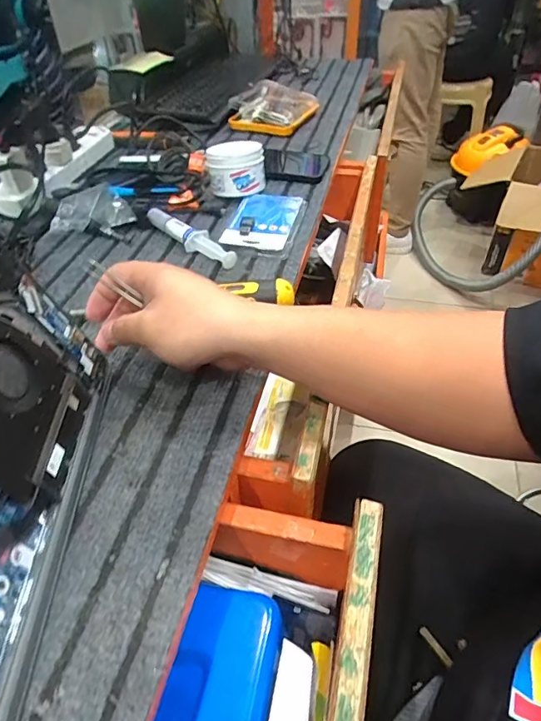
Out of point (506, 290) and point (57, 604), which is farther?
point (506, 290)

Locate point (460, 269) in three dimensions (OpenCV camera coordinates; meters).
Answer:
(0.824, -0.395, 2.048)

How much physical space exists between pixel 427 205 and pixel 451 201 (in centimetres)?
10.4

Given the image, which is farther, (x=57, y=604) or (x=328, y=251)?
(x=328, y=251)

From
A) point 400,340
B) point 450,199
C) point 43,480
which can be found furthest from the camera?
point 450,199

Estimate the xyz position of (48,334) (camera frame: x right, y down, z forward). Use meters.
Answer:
(-0.167, -0.020, 0.356)

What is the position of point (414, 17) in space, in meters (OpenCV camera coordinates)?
(0.418, -1.000, 1.376)

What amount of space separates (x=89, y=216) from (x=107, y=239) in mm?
34

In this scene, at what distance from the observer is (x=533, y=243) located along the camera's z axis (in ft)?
5.198

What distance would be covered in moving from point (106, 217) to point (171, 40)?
0.661m

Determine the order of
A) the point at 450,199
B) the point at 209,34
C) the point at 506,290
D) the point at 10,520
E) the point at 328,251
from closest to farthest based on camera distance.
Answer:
the point at 10,520 < the point at 328,251 < the point at 209,34 < the point at 506,290 < the point at 450,199

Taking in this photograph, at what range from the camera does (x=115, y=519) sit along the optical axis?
32.5 cm

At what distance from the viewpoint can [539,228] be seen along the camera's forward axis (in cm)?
154.3

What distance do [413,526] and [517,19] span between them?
103.50 inches

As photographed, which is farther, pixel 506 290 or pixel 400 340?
pixel 506 290

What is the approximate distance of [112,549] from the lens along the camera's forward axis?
311mm

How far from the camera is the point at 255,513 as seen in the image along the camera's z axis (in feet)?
1.152

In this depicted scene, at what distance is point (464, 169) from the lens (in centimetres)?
197.2

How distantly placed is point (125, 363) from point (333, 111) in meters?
0.742

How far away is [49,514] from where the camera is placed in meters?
0.305

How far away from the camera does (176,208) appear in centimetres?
63.5

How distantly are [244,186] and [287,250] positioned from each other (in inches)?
5.48

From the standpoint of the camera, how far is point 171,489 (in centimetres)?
34.0
